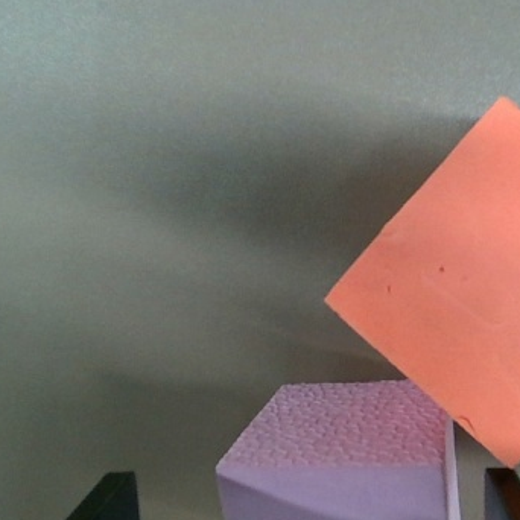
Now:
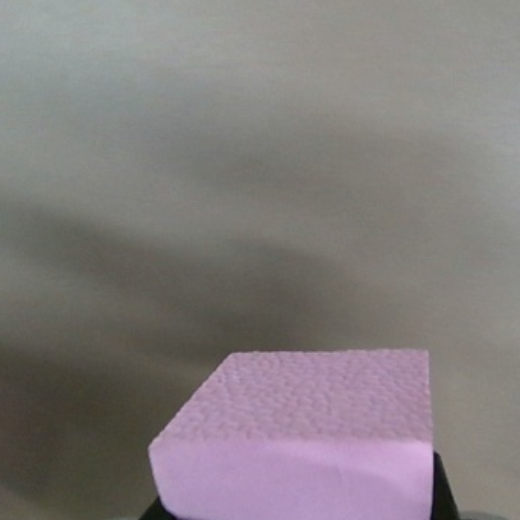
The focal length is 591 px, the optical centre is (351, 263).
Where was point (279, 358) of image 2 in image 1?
moved
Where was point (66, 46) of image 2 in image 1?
out of view
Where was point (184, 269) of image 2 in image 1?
out of view
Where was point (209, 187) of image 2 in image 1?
out of view
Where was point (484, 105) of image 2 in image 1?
out of view
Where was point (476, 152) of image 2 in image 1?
out of view
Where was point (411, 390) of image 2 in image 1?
moved
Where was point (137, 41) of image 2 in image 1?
out of view
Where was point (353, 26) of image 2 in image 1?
out of view
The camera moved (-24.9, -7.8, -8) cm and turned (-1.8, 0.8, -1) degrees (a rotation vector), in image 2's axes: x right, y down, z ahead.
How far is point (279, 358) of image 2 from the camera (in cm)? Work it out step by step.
In image 1: it moved, so can't triangulate
Depth ≈ 17.6 cm
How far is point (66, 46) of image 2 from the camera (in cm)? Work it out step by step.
In image 1: out of view, so can't triangulate
Depth ≈ 31.6 cm
